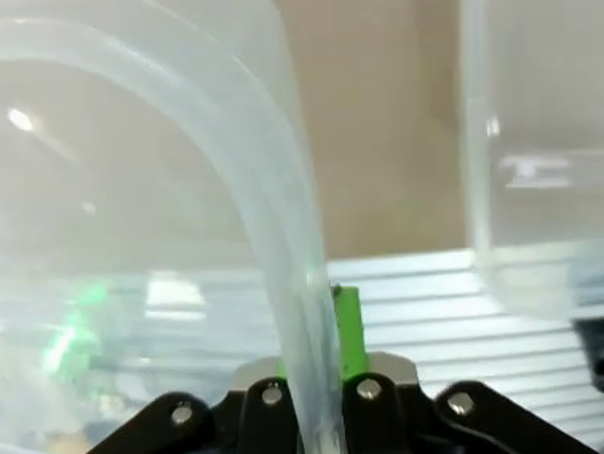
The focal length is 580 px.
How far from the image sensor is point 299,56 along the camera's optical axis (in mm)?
329

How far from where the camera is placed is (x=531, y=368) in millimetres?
432

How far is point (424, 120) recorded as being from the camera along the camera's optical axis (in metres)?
0.34

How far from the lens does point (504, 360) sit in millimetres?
430

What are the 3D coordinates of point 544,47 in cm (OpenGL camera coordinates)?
(14.1, 10.4, -30.7)

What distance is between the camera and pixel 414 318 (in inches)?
16.35

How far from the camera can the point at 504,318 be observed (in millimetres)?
409

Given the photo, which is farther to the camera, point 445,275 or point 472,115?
point 445,275

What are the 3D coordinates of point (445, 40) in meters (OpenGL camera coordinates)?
(0.082, 0.106, -0.314)

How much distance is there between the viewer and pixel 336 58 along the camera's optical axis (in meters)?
0.33

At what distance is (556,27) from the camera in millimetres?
300

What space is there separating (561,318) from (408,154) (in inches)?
7.09

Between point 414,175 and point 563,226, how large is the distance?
0.359 feet

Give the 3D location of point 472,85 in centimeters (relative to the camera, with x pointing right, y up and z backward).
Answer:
(10.0, 8.3, -32.5)

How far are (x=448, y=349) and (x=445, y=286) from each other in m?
0.06

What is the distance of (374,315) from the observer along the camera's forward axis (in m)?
0.42

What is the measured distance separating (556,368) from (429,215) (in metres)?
0.18

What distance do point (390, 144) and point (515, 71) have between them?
8.8 cm

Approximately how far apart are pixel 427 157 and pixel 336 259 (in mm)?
95
